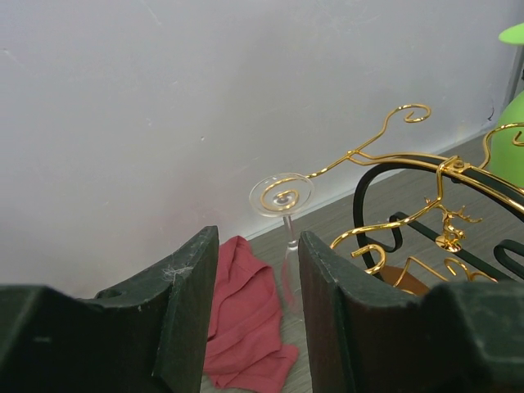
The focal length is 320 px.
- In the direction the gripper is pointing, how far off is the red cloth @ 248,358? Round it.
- 3 cm.
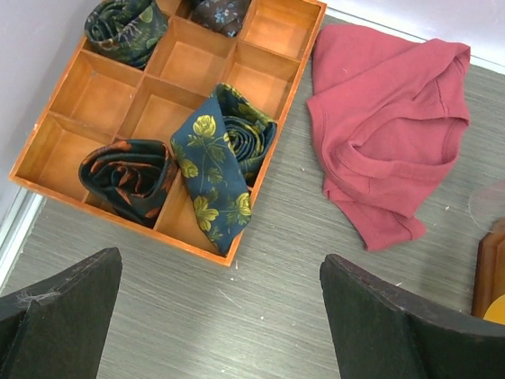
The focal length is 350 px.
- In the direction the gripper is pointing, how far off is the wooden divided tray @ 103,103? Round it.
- 31 cm.
